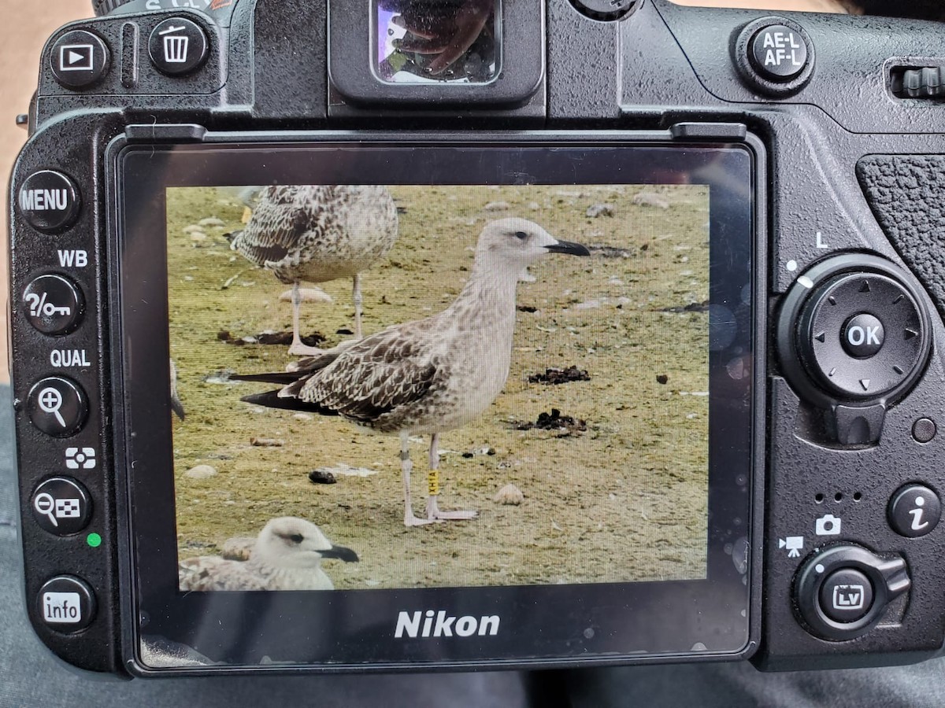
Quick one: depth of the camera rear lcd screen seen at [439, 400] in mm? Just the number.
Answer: 128
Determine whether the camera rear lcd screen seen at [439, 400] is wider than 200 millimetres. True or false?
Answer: false
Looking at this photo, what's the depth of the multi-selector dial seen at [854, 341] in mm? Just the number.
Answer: 126
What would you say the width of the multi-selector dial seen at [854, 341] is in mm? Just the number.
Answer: 18
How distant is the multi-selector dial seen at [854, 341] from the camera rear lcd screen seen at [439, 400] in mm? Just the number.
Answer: 50
